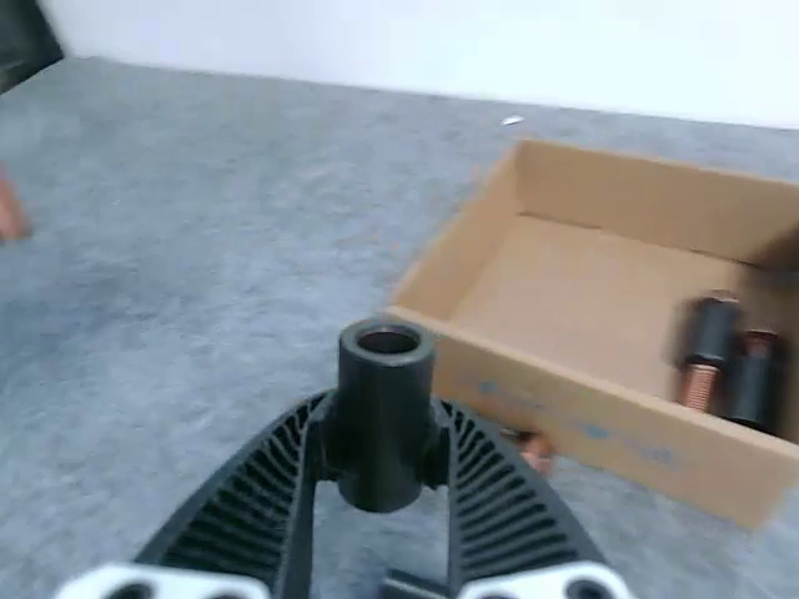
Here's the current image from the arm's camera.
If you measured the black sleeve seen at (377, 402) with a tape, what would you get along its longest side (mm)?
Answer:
~40 mm.
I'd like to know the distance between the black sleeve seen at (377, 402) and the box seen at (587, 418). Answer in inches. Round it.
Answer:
~5 in.
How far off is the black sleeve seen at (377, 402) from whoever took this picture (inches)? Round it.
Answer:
~4 in.
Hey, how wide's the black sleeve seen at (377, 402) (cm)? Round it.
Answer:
~2 cm.
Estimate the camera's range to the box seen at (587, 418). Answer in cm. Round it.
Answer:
~21 cm.
